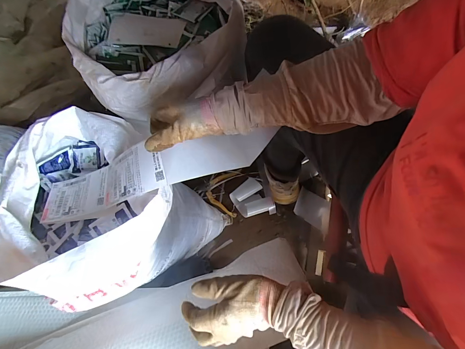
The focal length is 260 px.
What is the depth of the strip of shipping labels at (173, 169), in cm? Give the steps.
Edges: (45, 204), (275, 127)
True size: about 37.1 cm
Apparent size = sqrt((275 - 45)^2 + (204 - 127)^2) = 243 px
Depth = focal length * true size / apparent size = 260 * 37.1 / 243 = 39.7 cm
